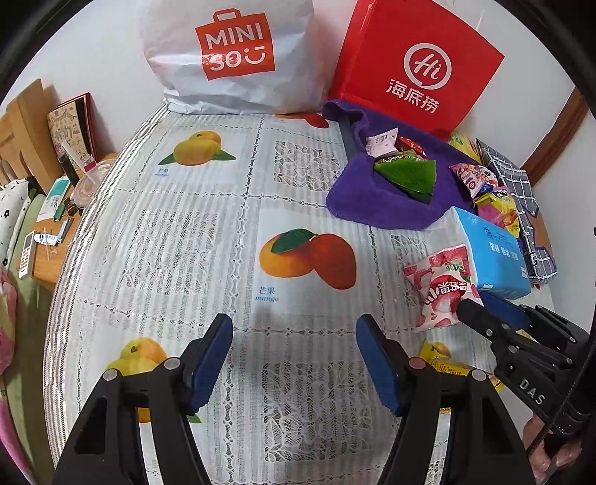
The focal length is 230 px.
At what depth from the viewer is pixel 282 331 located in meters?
0.157

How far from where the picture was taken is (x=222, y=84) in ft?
0.728

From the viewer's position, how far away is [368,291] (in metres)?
0.186

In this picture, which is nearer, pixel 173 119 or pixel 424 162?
pixel 424 162

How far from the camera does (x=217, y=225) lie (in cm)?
18.6

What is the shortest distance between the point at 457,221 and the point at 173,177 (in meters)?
0.288

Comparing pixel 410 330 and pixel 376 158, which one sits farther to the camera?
pixel 376 158

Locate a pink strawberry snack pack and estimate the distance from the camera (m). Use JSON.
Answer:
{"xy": [443, 287], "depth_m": 0.164}

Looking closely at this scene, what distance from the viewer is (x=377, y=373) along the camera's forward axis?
82 mm

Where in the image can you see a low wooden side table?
[48, 268]

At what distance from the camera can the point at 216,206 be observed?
194mm

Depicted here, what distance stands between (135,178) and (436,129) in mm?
459

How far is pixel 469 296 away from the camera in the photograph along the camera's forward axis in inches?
5.84

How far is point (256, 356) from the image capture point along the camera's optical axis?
145 millimetres

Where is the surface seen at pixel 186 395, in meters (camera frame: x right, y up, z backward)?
(-0.037, -0.046, -0.062)

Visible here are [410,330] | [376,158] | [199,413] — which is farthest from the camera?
[376,158]

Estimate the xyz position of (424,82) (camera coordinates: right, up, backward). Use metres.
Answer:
(0.203, 0.275, -0.232)

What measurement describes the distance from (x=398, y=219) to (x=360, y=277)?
76 millimetres

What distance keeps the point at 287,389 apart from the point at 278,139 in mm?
265
